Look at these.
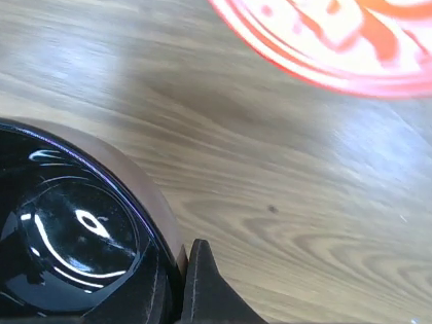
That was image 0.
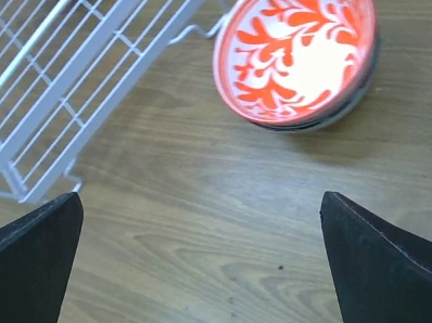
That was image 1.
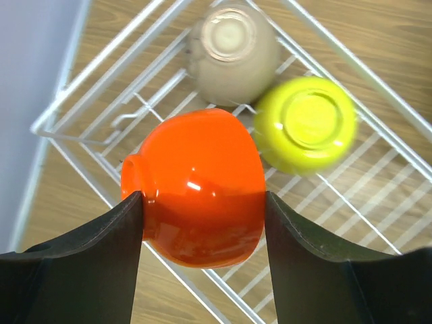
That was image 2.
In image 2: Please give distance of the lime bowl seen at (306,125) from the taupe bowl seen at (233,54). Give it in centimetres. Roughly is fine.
In the real scene, the lime bowl seen at (306,125) and the taupe bowl seen at (233,54) are separated by 10 cm, point to point.

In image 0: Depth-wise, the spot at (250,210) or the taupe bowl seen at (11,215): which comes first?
In the depth comparison of the spot at (250,210) and the taupe bowl seen at (11,215), the closer one is the taupe bowl seen at (11,215).

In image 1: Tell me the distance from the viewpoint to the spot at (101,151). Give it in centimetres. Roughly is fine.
The spot at (101,151) is at a depth of 43 cm.

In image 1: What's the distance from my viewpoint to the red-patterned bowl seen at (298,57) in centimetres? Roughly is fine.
In camera coordinates, the red-patterned bowl seen at (298,57) has a depth of 32 cm.

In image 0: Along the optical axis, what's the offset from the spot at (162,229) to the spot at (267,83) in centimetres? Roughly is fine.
The camera's distance to the spot at (267,83) is greater than its distance to the spot at (162,229) by 8 cm.

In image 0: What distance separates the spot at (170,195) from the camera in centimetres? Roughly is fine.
Along the camera's viewing axis, the spot at (170,195) is 23 cm out.

